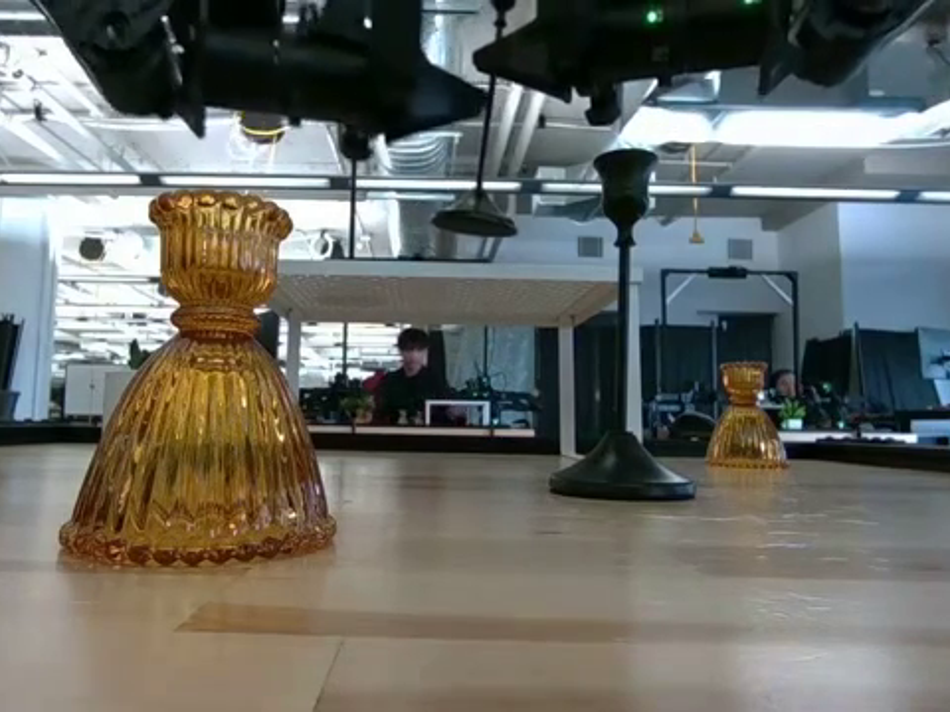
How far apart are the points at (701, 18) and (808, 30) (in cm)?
6.7
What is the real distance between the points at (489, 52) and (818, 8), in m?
0.22
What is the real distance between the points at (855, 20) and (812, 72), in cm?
4.5
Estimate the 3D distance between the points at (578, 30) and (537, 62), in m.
0.07
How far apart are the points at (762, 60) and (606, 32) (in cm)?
10.2
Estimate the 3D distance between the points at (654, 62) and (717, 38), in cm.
4.0
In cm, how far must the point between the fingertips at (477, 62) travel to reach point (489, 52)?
1.5
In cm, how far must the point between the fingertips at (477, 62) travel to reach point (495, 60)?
2.1
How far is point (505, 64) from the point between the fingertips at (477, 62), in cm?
3.1
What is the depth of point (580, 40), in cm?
41.6
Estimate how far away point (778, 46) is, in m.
0.41
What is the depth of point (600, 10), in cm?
44.9
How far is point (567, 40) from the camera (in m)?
0.41
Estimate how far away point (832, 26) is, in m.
0.40
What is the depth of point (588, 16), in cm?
41.3
